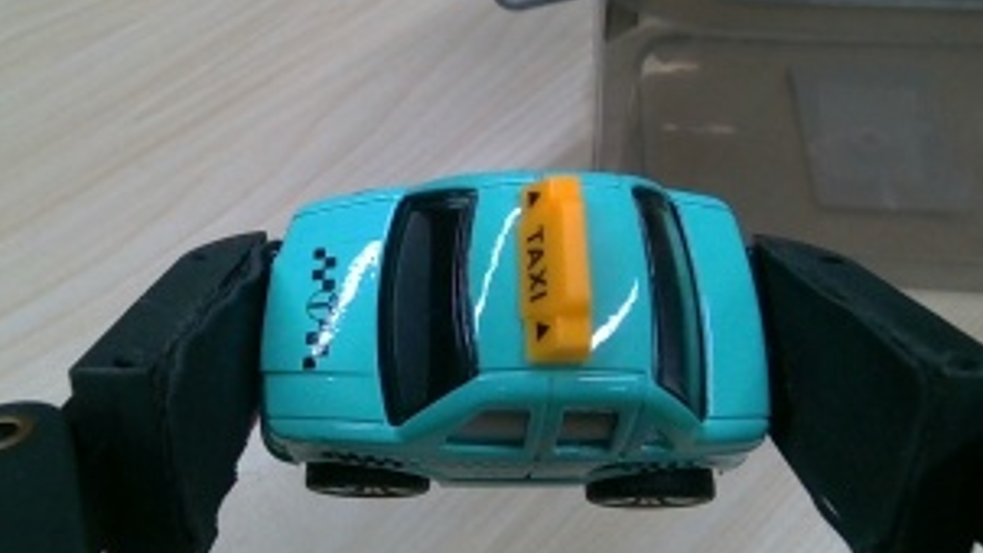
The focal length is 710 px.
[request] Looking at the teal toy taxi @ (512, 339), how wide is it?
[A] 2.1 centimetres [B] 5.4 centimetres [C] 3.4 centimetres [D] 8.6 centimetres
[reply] [C]
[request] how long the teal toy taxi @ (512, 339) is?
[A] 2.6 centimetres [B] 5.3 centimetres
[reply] [B]
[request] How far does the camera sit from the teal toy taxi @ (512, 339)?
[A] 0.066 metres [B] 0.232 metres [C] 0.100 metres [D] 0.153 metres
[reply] [A]
